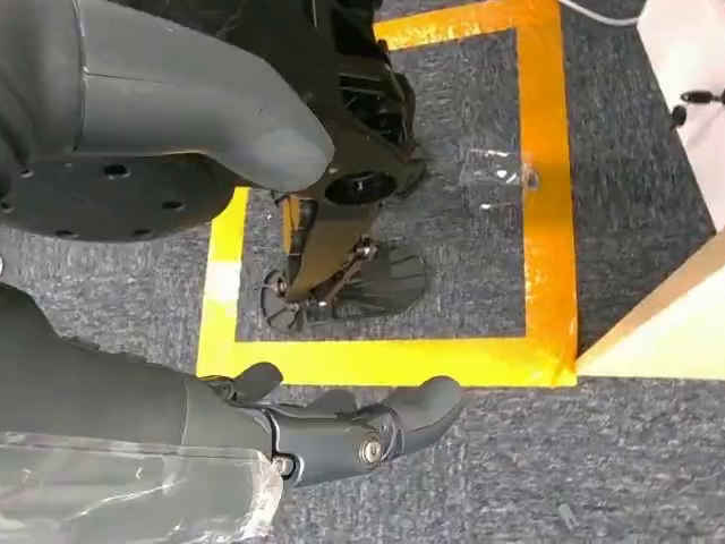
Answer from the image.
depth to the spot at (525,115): 26.9in
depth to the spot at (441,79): 28.7in
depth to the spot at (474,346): 24.5in
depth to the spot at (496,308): 24.6in
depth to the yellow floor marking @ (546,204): 25.4in
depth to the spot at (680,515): 20.8in
